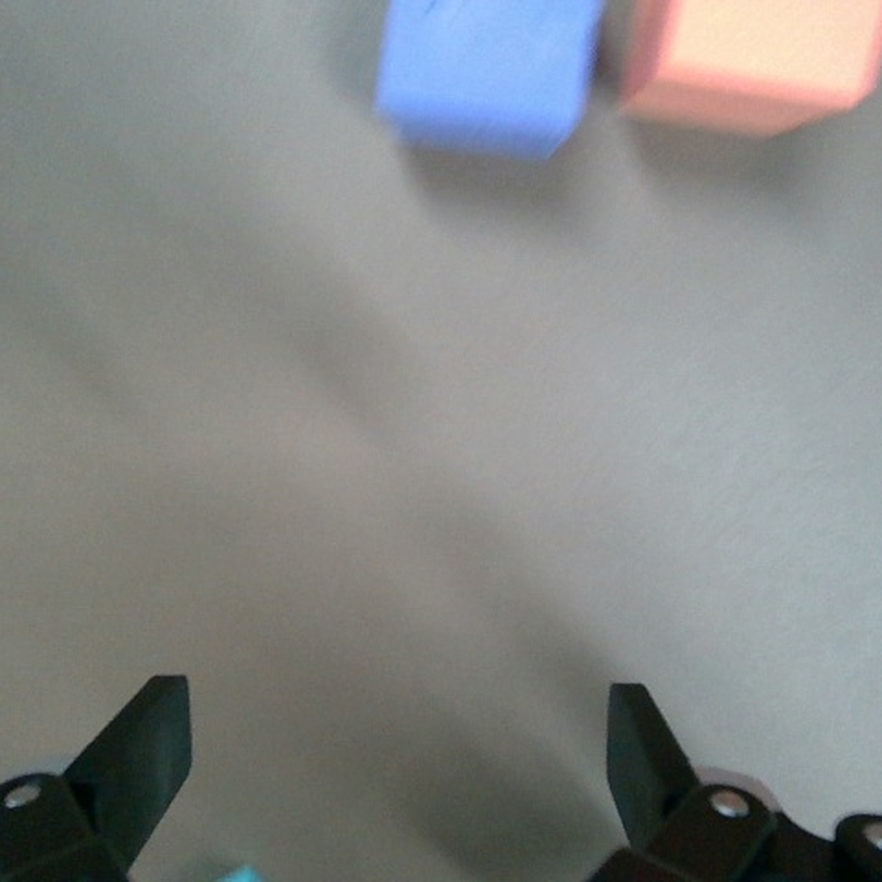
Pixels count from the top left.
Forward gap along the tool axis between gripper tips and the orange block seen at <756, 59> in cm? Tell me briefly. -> Still 5.4 centimeters.
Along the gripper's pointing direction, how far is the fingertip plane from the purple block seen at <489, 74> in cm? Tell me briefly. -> About 5.6 centimeters, forward only.
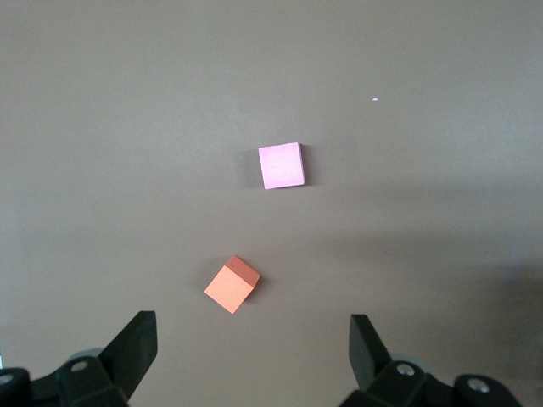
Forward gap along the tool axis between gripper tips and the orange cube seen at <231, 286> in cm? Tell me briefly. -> Still 35.5 centimeters.
